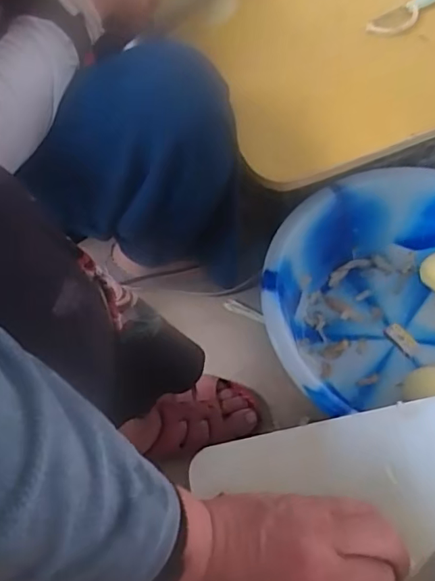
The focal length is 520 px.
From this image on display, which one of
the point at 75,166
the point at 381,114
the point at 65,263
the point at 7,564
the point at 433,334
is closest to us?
the point at 7,564

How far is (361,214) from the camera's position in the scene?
2.338ft

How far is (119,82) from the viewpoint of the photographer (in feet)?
1.25

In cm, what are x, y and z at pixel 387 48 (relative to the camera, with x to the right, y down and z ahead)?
(19.4, -27.7, 59.5)

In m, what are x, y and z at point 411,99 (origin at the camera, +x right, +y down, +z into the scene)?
(0.214, -0.211, 0.576)

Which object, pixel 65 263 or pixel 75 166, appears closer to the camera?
pixel 65 263

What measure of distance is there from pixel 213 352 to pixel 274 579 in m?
0.42

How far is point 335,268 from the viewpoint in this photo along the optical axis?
76.1 centimetres

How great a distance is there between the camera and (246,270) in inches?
29.12

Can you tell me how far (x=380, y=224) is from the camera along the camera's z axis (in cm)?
73.3

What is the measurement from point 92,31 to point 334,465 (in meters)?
0.40

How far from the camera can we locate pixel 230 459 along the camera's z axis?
377 millimetres

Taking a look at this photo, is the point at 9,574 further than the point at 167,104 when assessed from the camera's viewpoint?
No

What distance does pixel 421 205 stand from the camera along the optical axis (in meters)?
0.71

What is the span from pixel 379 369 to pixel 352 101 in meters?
0.34

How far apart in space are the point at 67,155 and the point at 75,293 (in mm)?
185

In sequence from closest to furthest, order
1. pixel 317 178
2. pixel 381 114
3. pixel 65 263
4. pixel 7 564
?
pixel 7 564, pixel 65 263, pixel 317 178, pixel 381 114

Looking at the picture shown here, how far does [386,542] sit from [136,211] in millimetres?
301

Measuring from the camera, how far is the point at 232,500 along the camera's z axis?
0.34 metres

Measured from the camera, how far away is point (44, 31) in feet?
1.33

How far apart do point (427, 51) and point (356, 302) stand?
330mm

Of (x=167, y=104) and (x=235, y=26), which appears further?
(x=235, y=26)

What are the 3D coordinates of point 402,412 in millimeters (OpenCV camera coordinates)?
(136, 90, 385)
